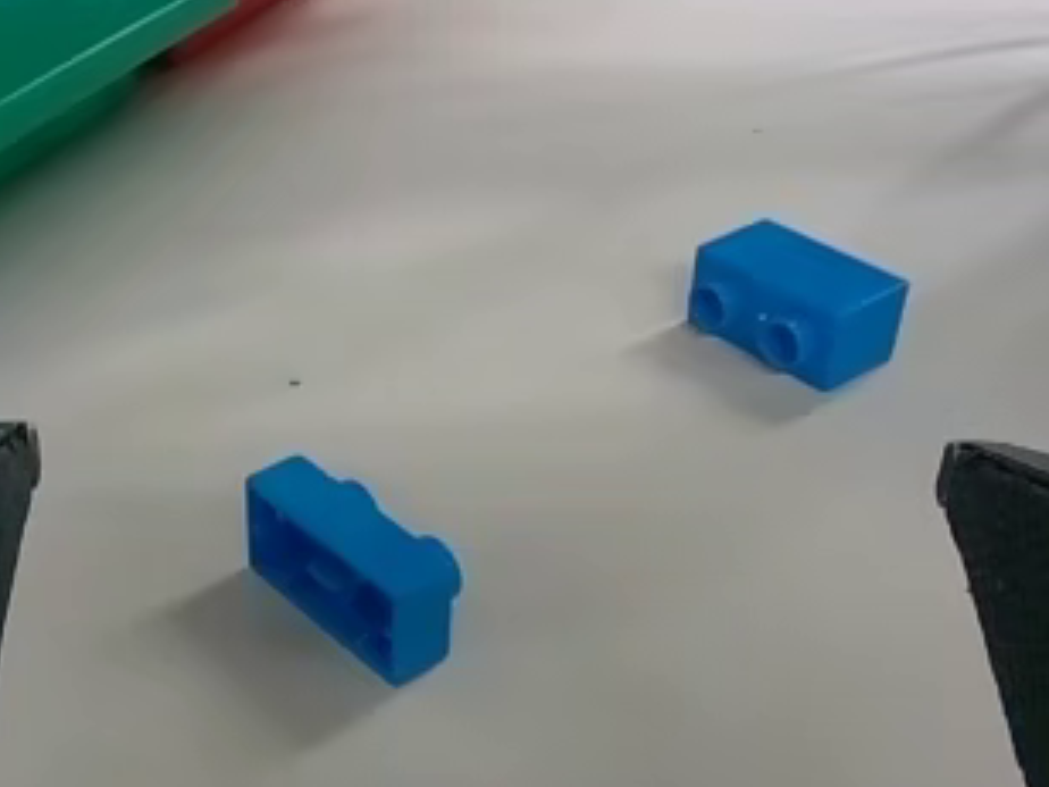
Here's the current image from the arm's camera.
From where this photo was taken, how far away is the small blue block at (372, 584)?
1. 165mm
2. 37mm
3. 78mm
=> 1. 165mm
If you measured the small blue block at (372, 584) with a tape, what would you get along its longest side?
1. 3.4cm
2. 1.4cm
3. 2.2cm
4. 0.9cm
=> 1. 3.4cm
